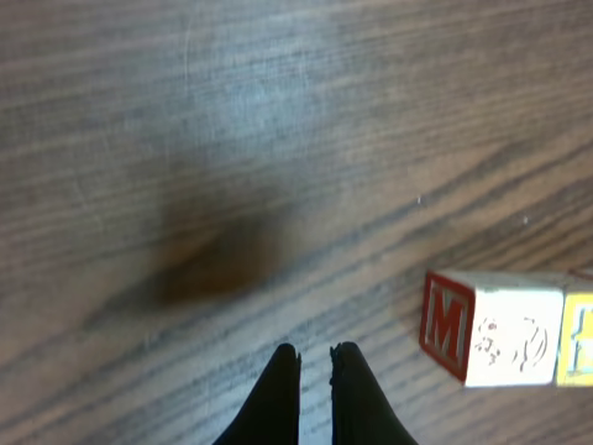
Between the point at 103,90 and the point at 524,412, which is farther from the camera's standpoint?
the point at 524,412

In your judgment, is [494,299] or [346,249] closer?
[494,299]

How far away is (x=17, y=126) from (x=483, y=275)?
0.154 meters

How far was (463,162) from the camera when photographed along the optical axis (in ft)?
0.458

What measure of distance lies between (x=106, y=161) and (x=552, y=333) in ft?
0.471

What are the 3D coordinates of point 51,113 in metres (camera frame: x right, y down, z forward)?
(-0.071, -0.032, 0.118)

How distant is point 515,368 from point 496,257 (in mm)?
43

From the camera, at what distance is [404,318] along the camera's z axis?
5.59 inches

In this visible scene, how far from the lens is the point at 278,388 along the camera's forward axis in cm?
7.2

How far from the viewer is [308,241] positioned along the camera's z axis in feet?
0.438

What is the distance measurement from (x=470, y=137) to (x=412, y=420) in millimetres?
105

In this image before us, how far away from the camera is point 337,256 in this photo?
5.35 inches

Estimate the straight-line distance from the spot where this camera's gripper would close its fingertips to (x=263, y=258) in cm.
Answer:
4.5

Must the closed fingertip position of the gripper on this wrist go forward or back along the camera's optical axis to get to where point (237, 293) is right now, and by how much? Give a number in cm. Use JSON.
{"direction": "forward", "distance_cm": 3.6}

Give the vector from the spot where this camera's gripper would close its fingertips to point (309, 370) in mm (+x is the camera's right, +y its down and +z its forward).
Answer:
(2, 17, 43)

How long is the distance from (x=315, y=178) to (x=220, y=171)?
31mm

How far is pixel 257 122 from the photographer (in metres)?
0.127

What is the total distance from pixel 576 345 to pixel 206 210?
4.80 inches

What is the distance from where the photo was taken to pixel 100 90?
0.391 ft

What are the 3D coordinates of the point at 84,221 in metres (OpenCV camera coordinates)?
(-0.063, 0.000, 0.122)

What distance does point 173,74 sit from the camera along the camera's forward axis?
0.400ft

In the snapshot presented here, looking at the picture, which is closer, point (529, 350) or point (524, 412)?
point (529, 350)

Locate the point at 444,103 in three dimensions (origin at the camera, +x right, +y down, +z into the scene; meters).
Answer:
(0.051, -0.041, 0.136)

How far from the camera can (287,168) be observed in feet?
0.427

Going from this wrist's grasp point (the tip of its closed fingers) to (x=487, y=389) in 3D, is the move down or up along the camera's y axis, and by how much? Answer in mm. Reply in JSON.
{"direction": "down", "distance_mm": 31}
